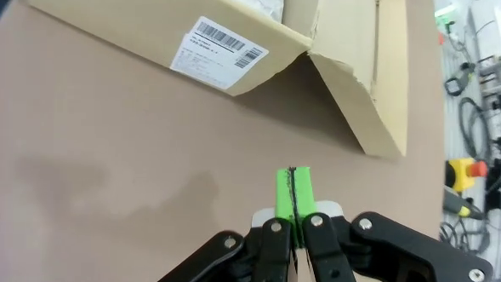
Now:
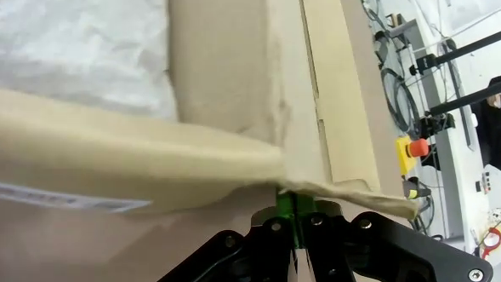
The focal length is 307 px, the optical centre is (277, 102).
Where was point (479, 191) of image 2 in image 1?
out of view
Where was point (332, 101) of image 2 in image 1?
[386, 89]
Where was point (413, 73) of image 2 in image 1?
[494, 108]
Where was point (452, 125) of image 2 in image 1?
out of view
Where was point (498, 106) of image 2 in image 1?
out of view
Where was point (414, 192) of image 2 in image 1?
[466, 210]
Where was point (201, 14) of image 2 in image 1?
[296, 3]
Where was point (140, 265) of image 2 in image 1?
[237, 139]
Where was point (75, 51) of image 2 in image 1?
[248, 4]
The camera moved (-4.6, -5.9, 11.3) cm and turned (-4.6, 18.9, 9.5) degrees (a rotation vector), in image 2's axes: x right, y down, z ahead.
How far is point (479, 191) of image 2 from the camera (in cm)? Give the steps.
Match in image 1: out of view, so can't triangulate
Depth by eye: about 95.4 cm
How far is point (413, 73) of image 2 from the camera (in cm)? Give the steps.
Match in image 1: (494, 108)
Lens distortion: too large to triangulate
Depth by eye: about 93.0 cm
